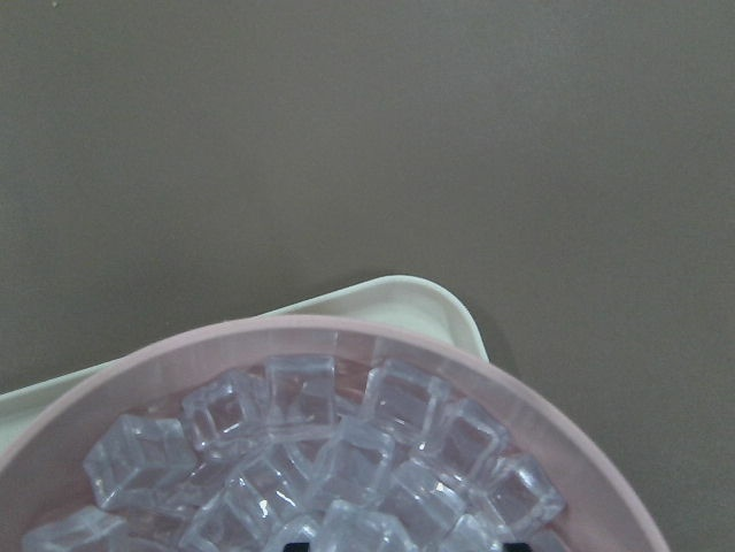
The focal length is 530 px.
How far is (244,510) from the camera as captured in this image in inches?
6.63

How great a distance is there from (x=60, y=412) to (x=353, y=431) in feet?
0.265

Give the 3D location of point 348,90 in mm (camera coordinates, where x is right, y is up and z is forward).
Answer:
(-9, 91, 256)

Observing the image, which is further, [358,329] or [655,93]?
[655,93]

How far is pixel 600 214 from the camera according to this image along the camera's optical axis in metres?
0.248

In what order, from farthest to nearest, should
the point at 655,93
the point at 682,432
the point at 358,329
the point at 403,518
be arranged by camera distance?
the point at 655,93, the point at 682,432, the point at 403,518, the point at 358,329

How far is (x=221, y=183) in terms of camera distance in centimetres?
25.1

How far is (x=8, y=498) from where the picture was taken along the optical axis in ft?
0.464

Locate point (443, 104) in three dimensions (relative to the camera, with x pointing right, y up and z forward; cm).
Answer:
(3.6, 8.3, 25.5)

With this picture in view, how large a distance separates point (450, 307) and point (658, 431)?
106 millimetres

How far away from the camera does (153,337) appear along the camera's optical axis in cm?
24.1

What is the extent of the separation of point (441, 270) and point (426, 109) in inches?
3.06

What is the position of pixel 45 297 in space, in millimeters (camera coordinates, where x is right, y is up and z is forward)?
(-148, -8, 244)

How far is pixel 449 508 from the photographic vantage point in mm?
164

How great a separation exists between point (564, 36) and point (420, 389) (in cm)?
19.5

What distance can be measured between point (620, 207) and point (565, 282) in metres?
0.044

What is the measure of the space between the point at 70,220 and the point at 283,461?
0.534 feet

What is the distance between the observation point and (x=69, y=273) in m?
0.246

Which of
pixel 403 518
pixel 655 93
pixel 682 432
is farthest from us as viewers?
pixel 655 93

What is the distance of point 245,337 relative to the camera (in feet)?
0.479

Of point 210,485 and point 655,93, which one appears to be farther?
point 655,93

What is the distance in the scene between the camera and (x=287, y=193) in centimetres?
25.0

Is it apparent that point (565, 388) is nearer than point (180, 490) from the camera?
No
